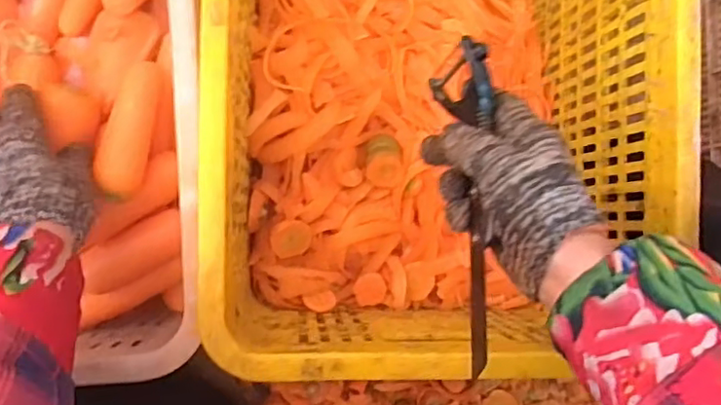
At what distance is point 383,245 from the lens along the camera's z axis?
2.121ft

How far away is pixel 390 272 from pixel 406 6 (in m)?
0.28

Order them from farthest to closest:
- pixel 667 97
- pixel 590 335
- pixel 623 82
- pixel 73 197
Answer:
pixel 623 82 > pixel 667 97 > pixel 73 197 > pixel 590 335

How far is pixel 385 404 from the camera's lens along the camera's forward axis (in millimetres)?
709

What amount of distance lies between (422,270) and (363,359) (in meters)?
0.22

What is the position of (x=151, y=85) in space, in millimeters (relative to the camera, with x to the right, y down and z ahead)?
(-163, -92, 478)

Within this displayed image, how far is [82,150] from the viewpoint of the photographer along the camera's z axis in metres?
0.44

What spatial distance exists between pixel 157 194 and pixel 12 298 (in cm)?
19.4

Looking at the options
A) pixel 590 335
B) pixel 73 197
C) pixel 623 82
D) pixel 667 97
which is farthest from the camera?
pixel 623 82

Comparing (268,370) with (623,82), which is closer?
(268,370)

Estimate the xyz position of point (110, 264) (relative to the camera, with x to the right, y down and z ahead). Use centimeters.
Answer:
(-19.7, 4.9, 48.2)

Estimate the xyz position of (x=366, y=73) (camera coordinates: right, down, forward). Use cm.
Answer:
(0.6, -12.5, 59.3)

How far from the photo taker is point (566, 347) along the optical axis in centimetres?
32.3

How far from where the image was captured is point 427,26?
2.123 feet

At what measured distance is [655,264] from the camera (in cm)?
30.1

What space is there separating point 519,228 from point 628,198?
251 mm

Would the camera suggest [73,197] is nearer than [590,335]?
No

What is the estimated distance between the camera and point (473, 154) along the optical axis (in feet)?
1.15

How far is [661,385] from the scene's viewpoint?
0.937 ft

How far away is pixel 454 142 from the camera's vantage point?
0.36 m

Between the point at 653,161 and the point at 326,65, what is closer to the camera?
the point at 653,161

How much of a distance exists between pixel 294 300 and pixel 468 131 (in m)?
0.32

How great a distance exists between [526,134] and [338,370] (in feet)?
0.67
